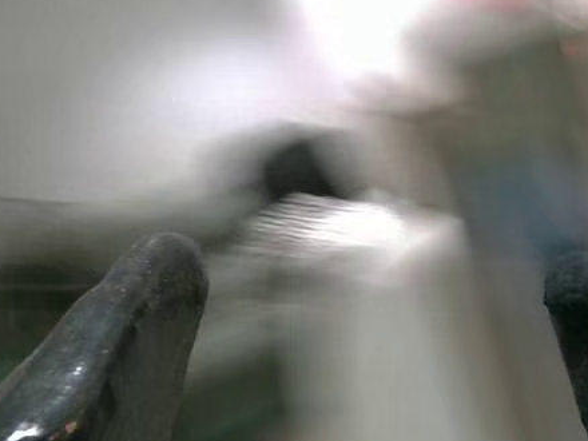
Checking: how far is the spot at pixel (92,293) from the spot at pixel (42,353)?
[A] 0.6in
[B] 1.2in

A

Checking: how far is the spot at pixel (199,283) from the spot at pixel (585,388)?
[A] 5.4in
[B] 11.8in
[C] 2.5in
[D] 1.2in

C

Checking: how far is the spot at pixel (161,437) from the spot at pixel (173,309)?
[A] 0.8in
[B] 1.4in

A

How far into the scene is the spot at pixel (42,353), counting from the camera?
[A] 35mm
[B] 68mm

B

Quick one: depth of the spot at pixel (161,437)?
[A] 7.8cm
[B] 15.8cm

A

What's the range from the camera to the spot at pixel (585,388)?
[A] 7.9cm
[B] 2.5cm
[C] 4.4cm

A

